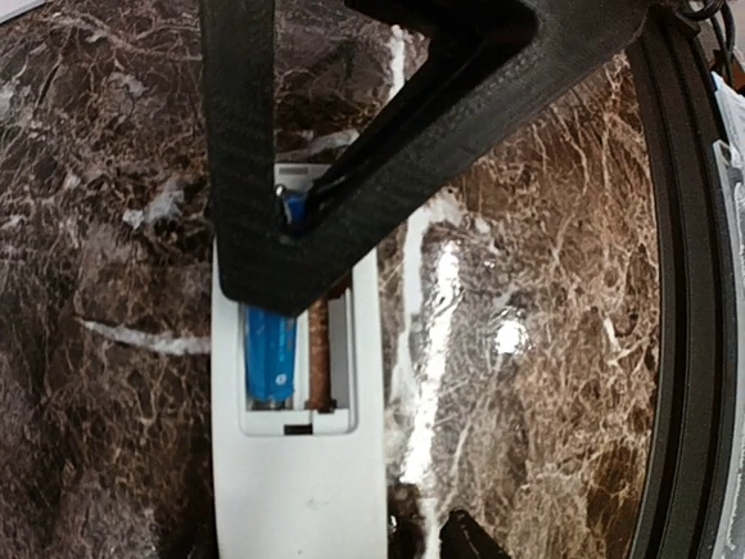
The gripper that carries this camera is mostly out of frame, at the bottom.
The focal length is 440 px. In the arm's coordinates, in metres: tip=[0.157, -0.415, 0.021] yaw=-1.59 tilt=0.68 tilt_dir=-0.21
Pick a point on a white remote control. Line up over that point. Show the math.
White remote control: at (302, 508)
Spot straight below the gripper: (334, 536)
Error right in the picture ≈ -0.008 m
Error up in the picture ≈ 0.010 m
Picture right, in the arm's axes = (cos(yaw), sin(yaw)) = (cos(-1.59), sin(-1.59)) = (-0.019, -1.000)
Picture up, in the arm's axes = (-sin(yaw), cos(yaw)) = (1.000, -0.019)
Move = error right × picture right + error up × picture up = -0.008 × (-0.019, -1.000) + 0.010 × (1.000, -0.019) = (0.010, 0.008) m
Target = tip + move = (0.157, -0.415) + (0.010, 0.008) = (0.167, -0.407) m
Length of the move = √(0.010² + 0.008²) = 0.013 m
Lined up to begin with (within 0.02 m)? 0.013 < 0.02, so yes
